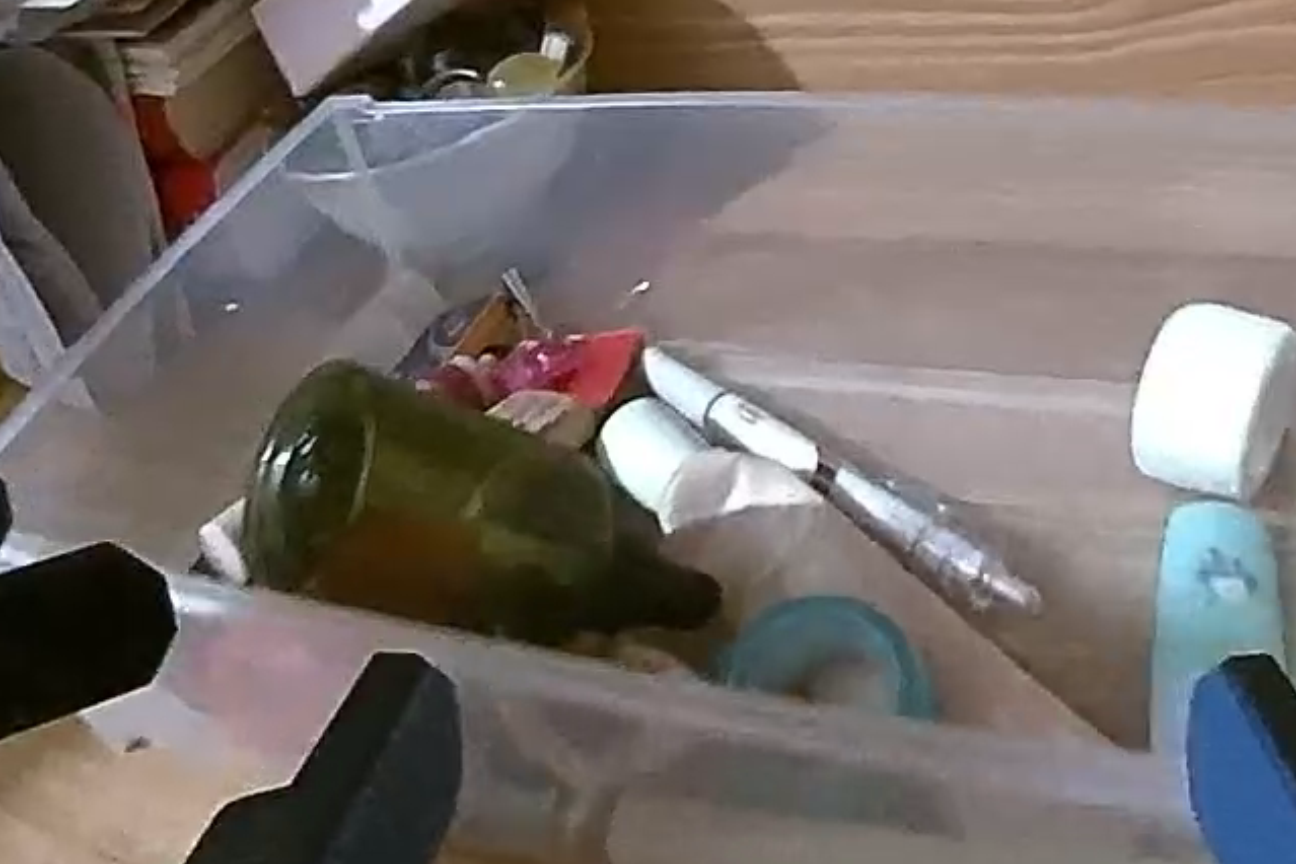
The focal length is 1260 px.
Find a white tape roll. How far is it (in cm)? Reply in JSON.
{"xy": [1215, 402], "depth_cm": 24.0}
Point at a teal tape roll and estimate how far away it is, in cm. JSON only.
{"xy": [834, 656], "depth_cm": 21.9}
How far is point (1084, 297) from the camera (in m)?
0.29
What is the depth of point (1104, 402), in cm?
29.3
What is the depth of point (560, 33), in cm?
35.7
